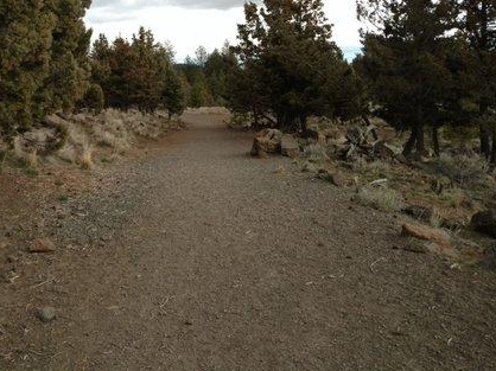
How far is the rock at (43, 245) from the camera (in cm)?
708.6
